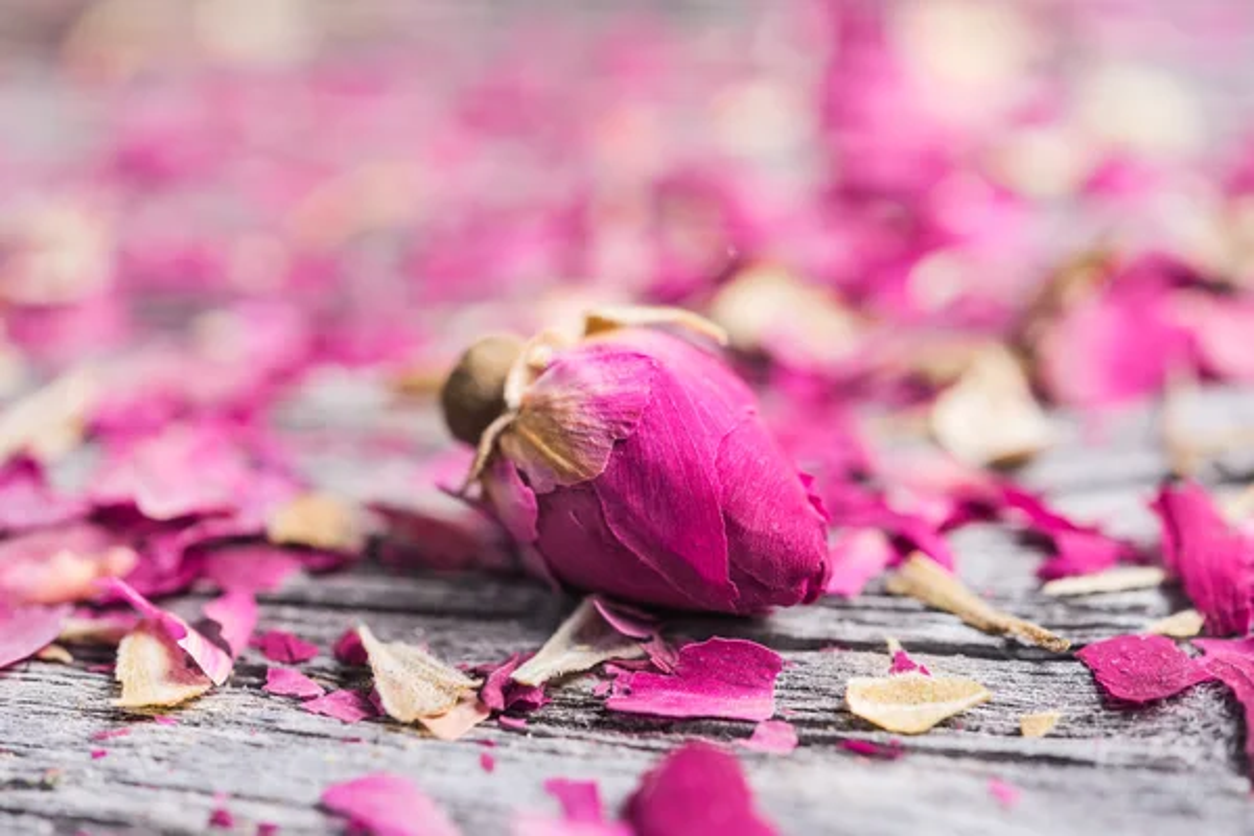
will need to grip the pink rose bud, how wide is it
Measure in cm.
The pink rose bud: about 1.6 cm.
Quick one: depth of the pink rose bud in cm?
10.3 cm from the camera.
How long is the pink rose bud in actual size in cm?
About 2.2 cm.
